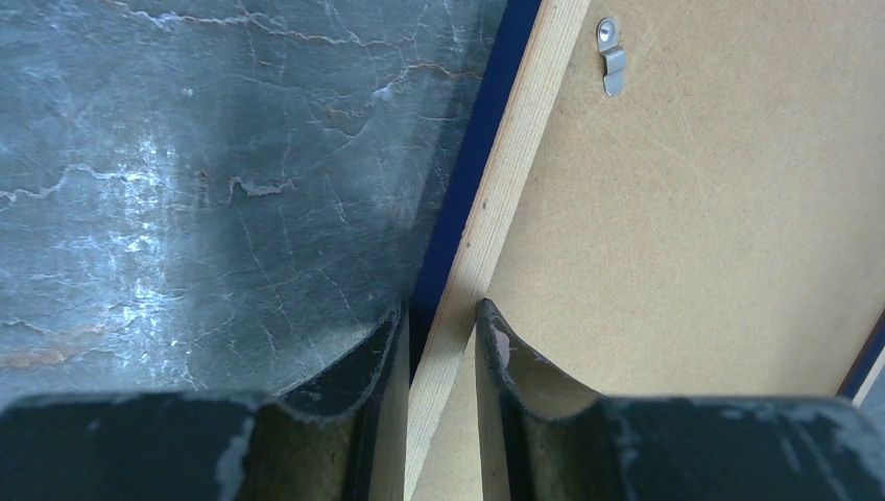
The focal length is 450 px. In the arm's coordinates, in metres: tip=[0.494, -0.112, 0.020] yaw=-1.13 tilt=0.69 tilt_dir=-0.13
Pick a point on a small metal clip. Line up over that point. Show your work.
Small metal clip: pixel (613, 52)
Going straight down, the gripper lands at: (443, 308)
Gap right in the picture ~ 0.056 m
Gap up in the picture ~ 0.080 m
Picture right, in the arm's axes = (cos(yaw), sin(yaw)) = (cos(-1.13), sin(-1.13)) = (0.427, -0.904)
Picture up, in the arm's axes = (-sin(yaw), cos(yaw)) = (0.904, 0.427)
Move = gap right * picture right + gap up * picture up = 0.056 * (0.427, -0.904) + 0.080 * (0.904, 0.427) = (0.096, -0.016) m
New position = tip + move = (0.494, -0.112) + (0.096, -0.016) = (0.590, -0.128) m
Length of the move = sqrt(0.096**2 + (-0.016)**2) = 0.097 m
Lined up to begin with (within 0.02 m)? 0.097 >= 0.02, so no
